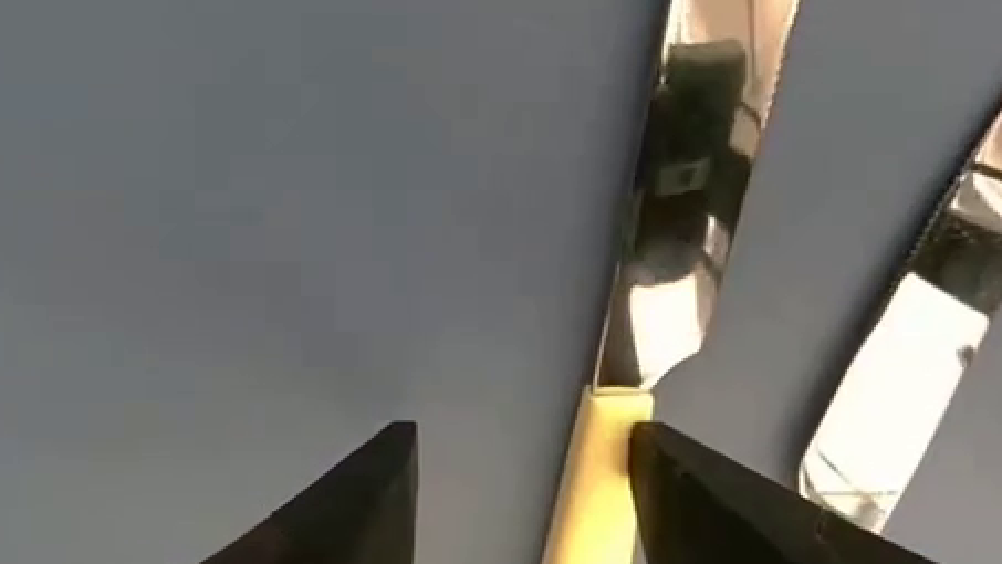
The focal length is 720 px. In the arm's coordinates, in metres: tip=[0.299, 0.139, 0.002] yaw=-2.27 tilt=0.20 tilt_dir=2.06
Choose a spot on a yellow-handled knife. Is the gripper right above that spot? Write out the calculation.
Yellow-handled knife: pixel (578, 540)
Spot straight below the gripper: (541, 458)
Gap right in the picture ≈ 0.006 m
Gap up in the picture ≈ -0.013 m
Picture right, in the arm's axes = (cos(yaw), sin(yaw)) = (cos(-2.27), sin(-2.27)) = (-0.644, -0.765)
Picture up, in the arm's axes = (-sin(yaw), cos(yaw)) = (0.765, -0.644)
Move = gap right · picture right + gap up · picture up = 0.006 · (-0.644, -0.765) + (-0.013) · (0.765, -0.644) = (-0.014, 0.004) m
New position = tip + move = (0.299, 0.139) + (-0.014, 0.004) = (0.285, 0.143) m
Distance to move = √((-0.014)² + 0.004²) = 0.015 m
Lined up (within 0.02 m)? 0.015 < 0.02, so yes
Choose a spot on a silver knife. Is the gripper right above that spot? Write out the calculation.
Silver knife: pixel (943, 299)
Spot straight below the gripper: (541, 458)
Gap right in the picture ≈ 0.051 m
Gap up in the picture ≈ 0.028 m
Picture right, in the arm's axes = (cos(yaw), sin(yaw)) = (cos(-2.27), sin(-2.27)) = (-0.644, -0.765)
Picture up, in the arm's axes = (-sin(yaw), cos(yaw)) = (0.765, -0.644)
Move = gap right · picture right + gap up · picture up = 0.051 · (-0.644, -0.765) + 0.028 · (0.765, -0.644) = (-0.011, -0.057) m
New position = tip + move = (0.299, 0.139) + (-0.011, -0.057) = (0.288, 0.082) m
Distance to move = √((-0.011)² + (-0.057)²) = 0.058 m
Lined up (within 0.02 m)? 0.058 ≥ 0.02, so no
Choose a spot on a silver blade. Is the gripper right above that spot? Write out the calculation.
Silver blade: pixel (700, 144)
Spot straight below the gripper: (541, 458)
Gap right in the picture ≈ 0.016 m
Gap up in the picture ≈ 0.048 m
Picture right, in the arm's axes = (cos(yaw), sin(yaw)) = (cos(-2.27), sin(-2.27)) = (-0.644, -0.765)
Picture up, in the arm's axes = (-sin(yaw), cos(yaw)) = (0.765, -0.644)
Move = gap right · picture right + gap up · picture up = 0.016 · (-0.644, -0.765) + 0.048 · (0.765, -0.644) = (0.026, -0.043) m
New position = tip + move = (0.299, 0.139) + (0.026, -0.043) = (0.325, 0.096) m
Distance to move = √(0.026² + (-0.043)²) = 0.050 m
Lined up (within 0.02 m)? 0.050 ≥ 0.02, so no
